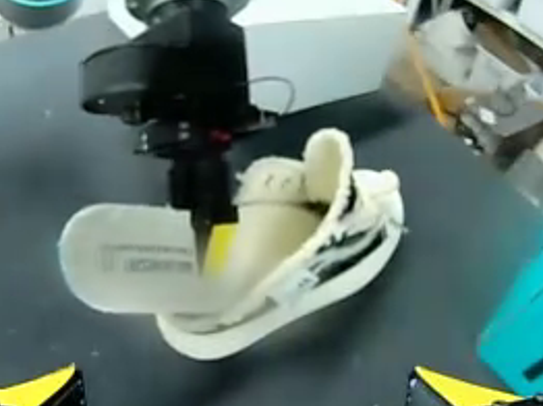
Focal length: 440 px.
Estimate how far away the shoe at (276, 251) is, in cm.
35.4
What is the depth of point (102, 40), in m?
0.617
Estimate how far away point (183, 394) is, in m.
0.309
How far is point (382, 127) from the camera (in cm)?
57.7
